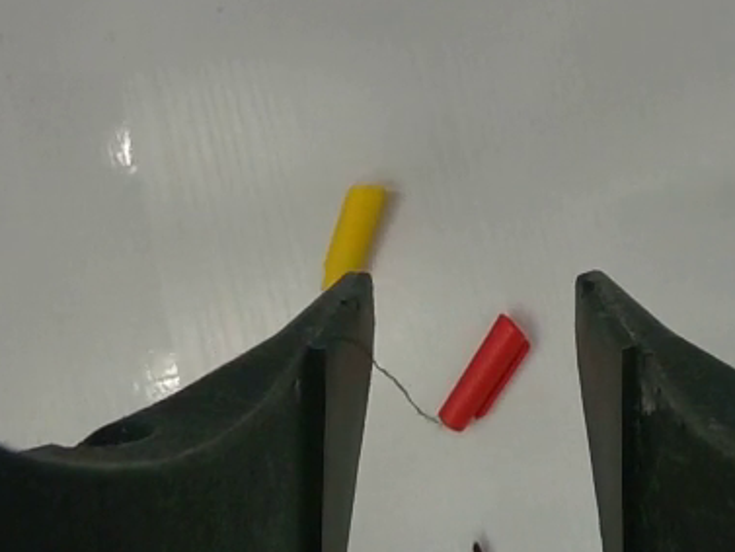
1. To slide the red cap near 502,352 toward the yellow cap near 363,201, which way should I push it, left or right, from the camera's view?
left
2. If the aim is to nudge the yellow cap near 363,201 so it ends up nearer the red cap near 502,352, should the gripper contact the yellow cap near 363,201 on its right or left side from the camera's perspective?
left
3. If the photo were read like a map with north at the top, which of the red cap near 502,352 or the yellow cap near 363,201 would be further south?
the red cap
